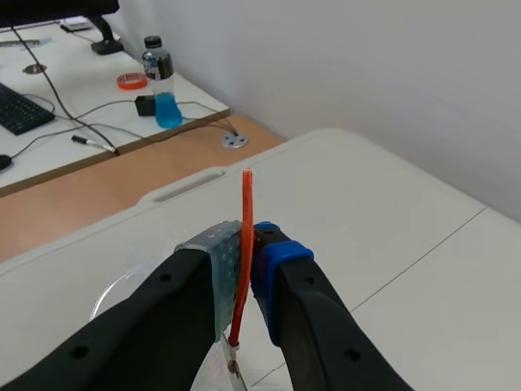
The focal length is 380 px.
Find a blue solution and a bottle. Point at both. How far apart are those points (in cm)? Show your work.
Blue solution: pixel (169, 117), depth: about 99.6 cm
Bottle: pixel (156, 58), depth: about 88.2 cm
Gap across the image: about 10.8 cm
Depth gap = 99.6 - 88.2 = 11.4 cm
Straight-line distance = sqrt(gap across the image^2 + depth gap^2) = sqrt(10.8^2 + 11.4^2) = 15.7 cm
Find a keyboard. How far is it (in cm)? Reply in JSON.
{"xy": [3, 105], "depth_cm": 105.2}
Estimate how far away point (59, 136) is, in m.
0.960
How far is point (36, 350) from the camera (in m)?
0.328
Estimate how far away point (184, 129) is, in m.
1.013
